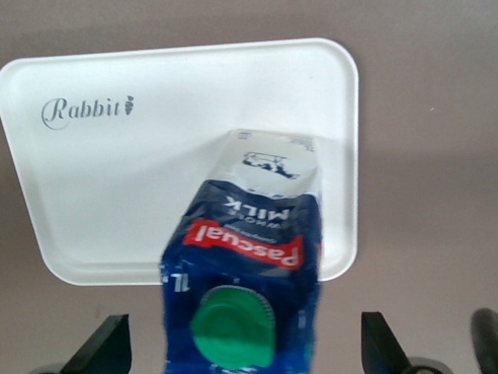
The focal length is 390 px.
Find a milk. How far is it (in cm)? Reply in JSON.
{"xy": [240, 308], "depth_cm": 15.6}
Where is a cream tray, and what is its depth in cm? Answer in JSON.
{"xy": [98, 176], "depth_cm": 35.2}
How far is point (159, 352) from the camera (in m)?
0.424
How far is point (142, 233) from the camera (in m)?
0.372
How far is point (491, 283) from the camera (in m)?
0.378
